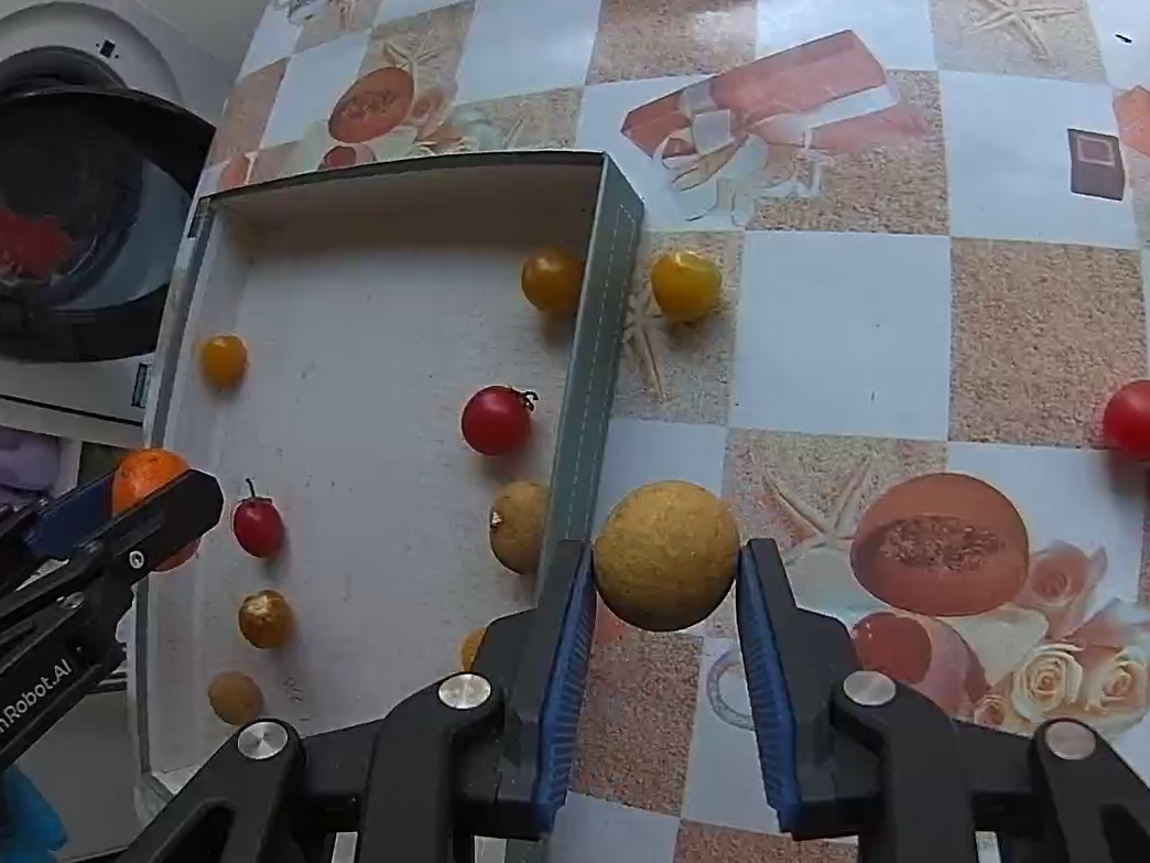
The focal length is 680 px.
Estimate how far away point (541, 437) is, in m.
0.217
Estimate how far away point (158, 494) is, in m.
0.152
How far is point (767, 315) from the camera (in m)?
0.205
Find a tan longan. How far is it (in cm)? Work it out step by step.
Location: (665, 556)
Endpoints: (650, 630), (678, 481)
Span in pixels = √((678 − 650)² + (630 − 481)²) = 152 px
Real span ≈ 2.7 cm
Distance from the camera = focal length × real span / span in pixels = 680 × 2.7 / 152 = 12.1 cm
